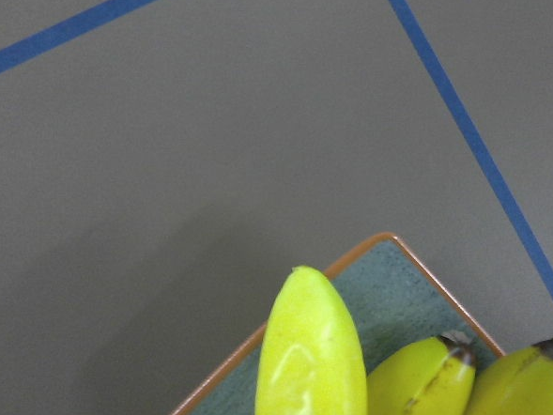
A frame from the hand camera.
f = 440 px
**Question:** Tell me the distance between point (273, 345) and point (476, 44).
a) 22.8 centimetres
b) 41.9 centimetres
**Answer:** a

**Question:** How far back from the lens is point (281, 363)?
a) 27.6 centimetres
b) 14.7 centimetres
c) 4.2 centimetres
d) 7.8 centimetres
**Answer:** b

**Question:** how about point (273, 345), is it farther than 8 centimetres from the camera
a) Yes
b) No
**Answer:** a

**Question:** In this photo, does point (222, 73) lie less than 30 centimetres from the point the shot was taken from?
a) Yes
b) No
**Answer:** a

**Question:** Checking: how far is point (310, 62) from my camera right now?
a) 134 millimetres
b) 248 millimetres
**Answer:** b

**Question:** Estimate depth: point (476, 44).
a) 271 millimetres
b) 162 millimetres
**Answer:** a

